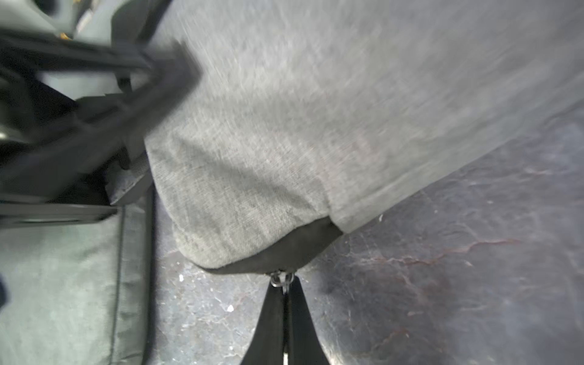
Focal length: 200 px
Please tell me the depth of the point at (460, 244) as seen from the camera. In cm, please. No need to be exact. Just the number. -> 9
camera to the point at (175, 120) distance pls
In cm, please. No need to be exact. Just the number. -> 10
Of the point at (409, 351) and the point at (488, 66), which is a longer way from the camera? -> point at (409, 351)
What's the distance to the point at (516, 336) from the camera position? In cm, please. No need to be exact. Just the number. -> 8
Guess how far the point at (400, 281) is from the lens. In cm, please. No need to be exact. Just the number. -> 10
